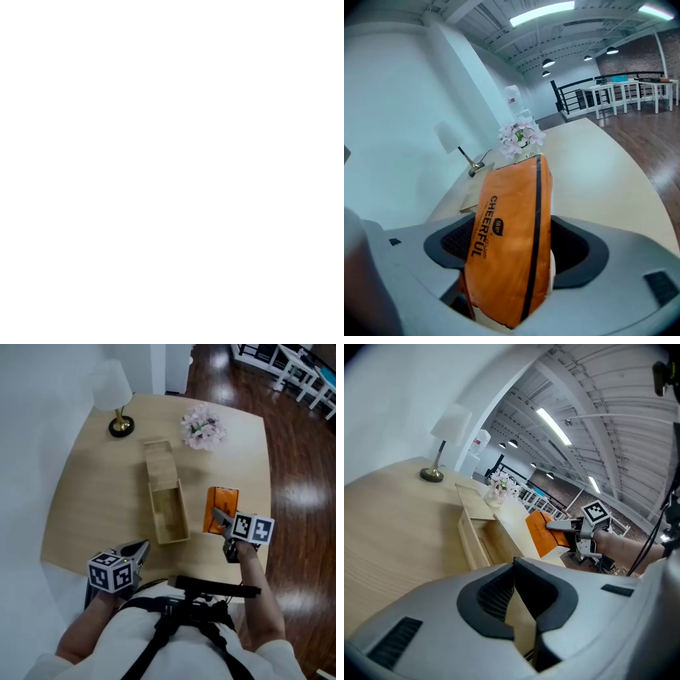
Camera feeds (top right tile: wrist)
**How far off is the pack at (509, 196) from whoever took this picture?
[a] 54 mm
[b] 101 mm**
b

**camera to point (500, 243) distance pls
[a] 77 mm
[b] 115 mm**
a

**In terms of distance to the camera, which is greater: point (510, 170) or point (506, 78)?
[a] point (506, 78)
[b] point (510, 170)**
a

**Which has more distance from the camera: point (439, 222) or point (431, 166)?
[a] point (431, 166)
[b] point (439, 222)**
a

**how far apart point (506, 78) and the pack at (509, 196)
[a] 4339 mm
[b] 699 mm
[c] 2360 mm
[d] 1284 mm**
a

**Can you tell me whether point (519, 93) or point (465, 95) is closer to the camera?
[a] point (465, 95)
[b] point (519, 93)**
a

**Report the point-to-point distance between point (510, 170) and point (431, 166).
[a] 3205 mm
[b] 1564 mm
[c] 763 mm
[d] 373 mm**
c

